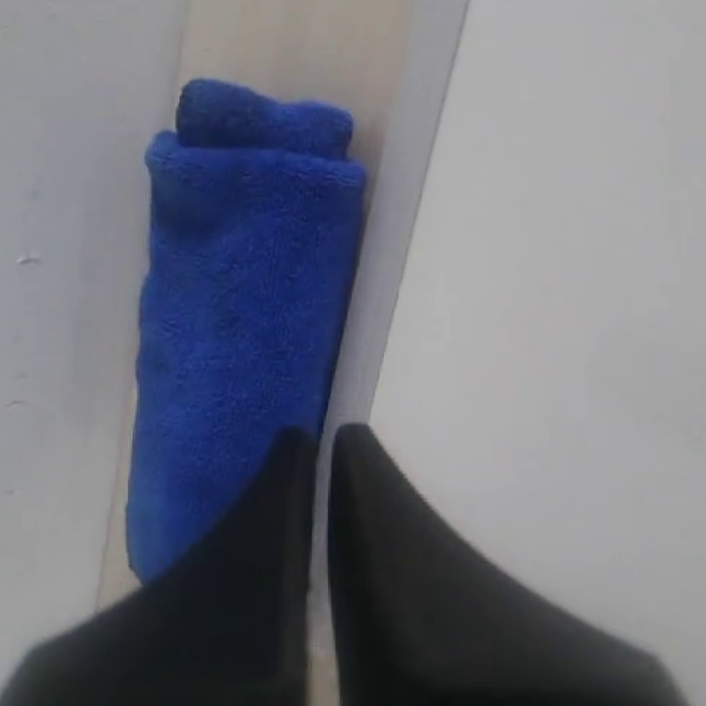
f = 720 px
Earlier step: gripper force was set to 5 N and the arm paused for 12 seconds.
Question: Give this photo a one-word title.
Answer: Towel

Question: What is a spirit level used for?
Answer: A spirit level is used to check whether a surface is perfectly horizontal or vertical.

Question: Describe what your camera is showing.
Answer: A folded blue cloth lies on a pale wood-coloured strip between whitish surfaces, with the dark fingers of the gripper at the bottom of the view.

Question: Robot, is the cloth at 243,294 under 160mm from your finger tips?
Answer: Yes.

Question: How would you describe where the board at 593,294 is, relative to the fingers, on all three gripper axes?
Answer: Right 61mm, then up 18mm, then forward 60mm.

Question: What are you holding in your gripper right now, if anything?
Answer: Nothing that can be seen

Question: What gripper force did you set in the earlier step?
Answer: The gripper force was set to 5 N.

